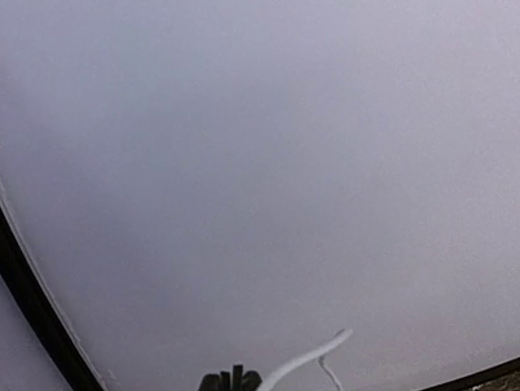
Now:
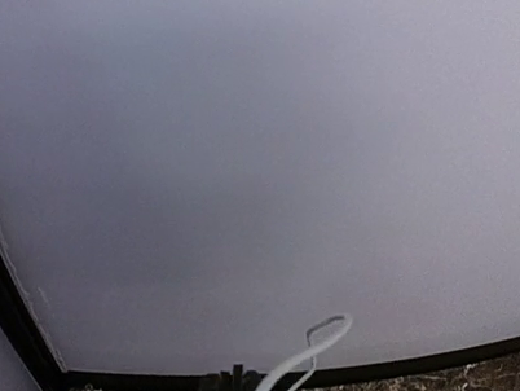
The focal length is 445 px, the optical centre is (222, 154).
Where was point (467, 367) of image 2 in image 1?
[473, 388]
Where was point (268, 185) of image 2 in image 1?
[257, 273]
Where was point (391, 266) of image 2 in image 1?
[374, 316]
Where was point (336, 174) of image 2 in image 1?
[305, 256]
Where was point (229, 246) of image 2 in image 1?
[241, 320]
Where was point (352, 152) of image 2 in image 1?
[312, 239]
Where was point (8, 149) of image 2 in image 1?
[71, 272]
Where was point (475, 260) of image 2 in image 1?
[449, 299]
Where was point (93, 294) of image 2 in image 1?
[149, 368]
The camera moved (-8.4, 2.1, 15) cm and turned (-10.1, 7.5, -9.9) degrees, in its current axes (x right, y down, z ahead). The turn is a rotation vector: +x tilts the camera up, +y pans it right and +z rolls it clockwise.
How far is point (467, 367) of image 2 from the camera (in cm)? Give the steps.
In image 1: (473, 388)
Lens distortion: too large to triangulate
Estimated depth ≈ 49.5 cm
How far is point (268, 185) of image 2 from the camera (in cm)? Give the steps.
In image 1: (257, 273)
Lens distortion: small
With the camera's turn undone = (257, 273) rotated by (10.1, -7.5, 9.9) degrees = (185, 191)
Disparity in x = 185 - 268 = -83 px
Pixels from centre = 185 - 222 = -37 px
Depth = (focal length · move right - pixels from centre · move ahead) / disparity = (445 · (-8.4) - (-37) · 15) / (-83) = (-3738 - (-555)) / (-83) = -3183 / (-83) = 38.3 cm
